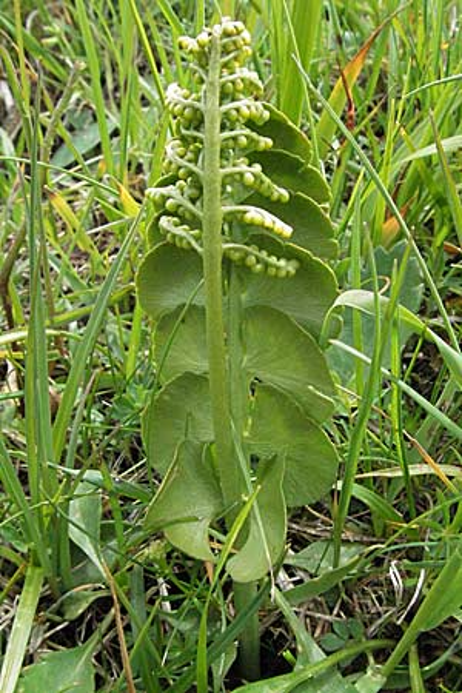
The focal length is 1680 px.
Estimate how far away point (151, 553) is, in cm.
29.2
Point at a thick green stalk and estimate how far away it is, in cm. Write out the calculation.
Position in the image: (220, 348)
Opposite edges: (211, 39), (248, 676)
Size in pixels = sqrt((248 - 211)^2 + (676 - 39)^2) = 638 px
Real size ≈ 9.7 cm
Depth = focal length * real size / size in pixels = 1680 * 9.7 / 638 = 25.5 cm
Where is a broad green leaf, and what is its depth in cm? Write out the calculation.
Position in the image: (262, 525)
Opposite edges: (250, 581), (281, 455)
Size in pixels = sqrt((281 - 250)^2 + (581 - 455)^2) = 130 px
Real size ≈ 2.1 cm
Depth = focal length * real size / size in pixels = 1680 * 2.1 / 130 = 27.1 cm
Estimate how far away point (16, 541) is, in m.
0.302
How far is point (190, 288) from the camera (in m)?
0.268
